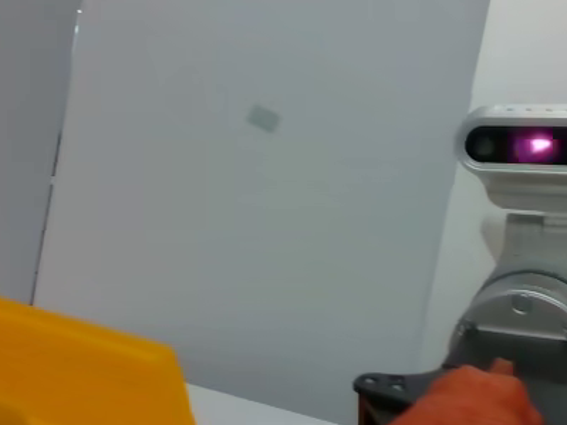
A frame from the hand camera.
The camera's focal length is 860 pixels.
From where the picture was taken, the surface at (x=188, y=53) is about 85.8 centimetres away.
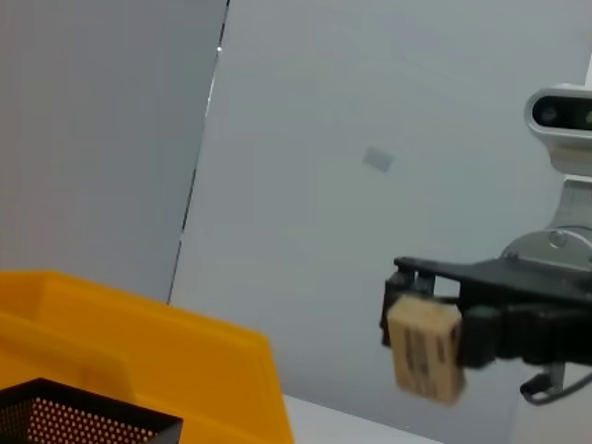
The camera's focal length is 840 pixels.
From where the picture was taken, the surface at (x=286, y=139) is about 93.8 centimetres away.
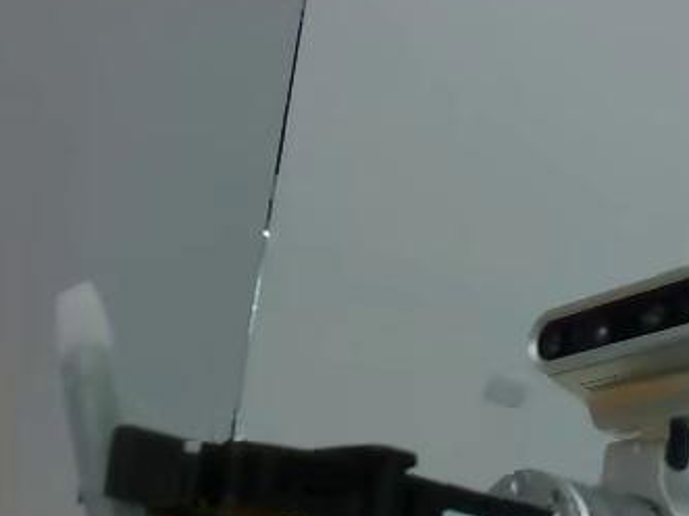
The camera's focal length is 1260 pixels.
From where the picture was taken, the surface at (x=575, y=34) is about 96.4 centimetres away.
